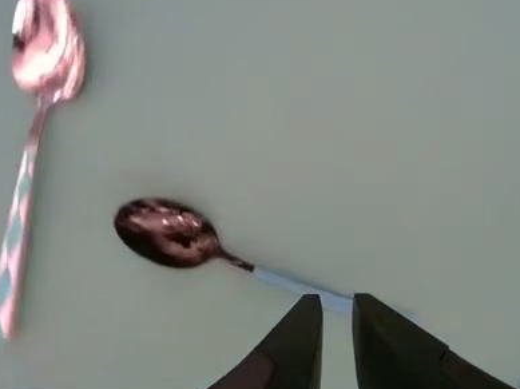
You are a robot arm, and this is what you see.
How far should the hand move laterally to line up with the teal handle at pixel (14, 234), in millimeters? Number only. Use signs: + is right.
-170
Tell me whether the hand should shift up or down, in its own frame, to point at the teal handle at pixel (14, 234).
down
